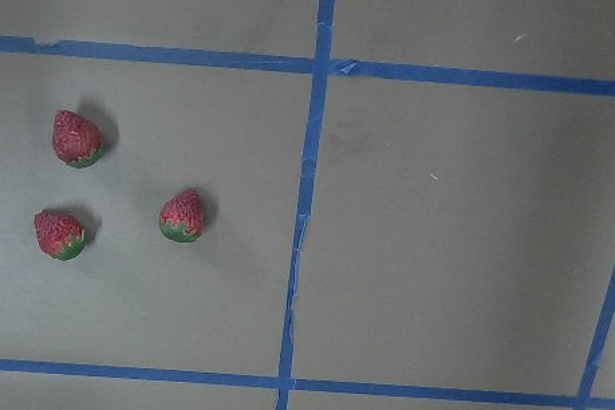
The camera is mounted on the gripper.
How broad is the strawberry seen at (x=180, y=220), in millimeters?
29 millimeters

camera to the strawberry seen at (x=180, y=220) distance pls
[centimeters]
41.1 centimeters

